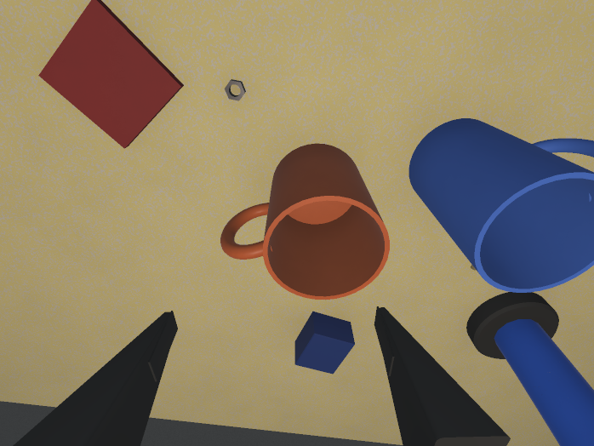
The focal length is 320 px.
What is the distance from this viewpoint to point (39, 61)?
0.743 ft

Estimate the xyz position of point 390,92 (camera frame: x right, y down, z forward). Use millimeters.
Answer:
(70, -98, 238)

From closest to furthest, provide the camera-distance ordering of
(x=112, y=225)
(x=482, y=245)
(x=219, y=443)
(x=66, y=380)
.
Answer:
(x=482, y=245) < (x=112, y=225) < (x=66, y=380) < (x=219, y=443)

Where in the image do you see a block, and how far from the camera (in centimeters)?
(323, 343), 33.3 centimeters

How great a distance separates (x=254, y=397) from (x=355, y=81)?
0.407 meters

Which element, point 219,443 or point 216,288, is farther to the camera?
point 219,443

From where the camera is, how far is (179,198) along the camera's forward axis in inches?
11.10

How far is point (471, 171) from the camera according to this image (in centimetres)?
18.9

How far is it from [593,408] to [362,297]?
200 mm

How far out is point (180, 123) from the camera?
9.80 inches

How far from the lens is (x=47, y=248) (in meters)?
0.308

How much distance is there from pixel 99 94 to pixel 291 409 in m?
0.439

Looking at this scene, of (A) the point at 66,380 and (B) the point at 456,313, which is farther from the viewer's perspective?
(A) the point at 66,380

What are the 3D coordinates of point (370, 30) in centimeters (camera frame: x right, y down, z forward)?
(5.1, -13.3, 21.8)

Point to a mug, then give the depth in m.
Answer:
[316,231], 0.280 m

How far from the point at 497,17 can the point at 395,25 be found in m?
0.069

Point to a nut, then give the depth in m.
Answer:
(231,94), 0.234 m

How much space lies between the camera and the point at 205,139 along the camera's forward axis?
0.255 m

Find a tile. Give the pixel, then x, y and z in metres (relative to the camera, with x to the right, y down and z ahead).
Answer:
[110, 74], at (-0.131, -0.104, 0.224)

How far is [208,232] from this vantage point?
0.300 meters

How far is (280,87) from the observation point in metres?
0.236
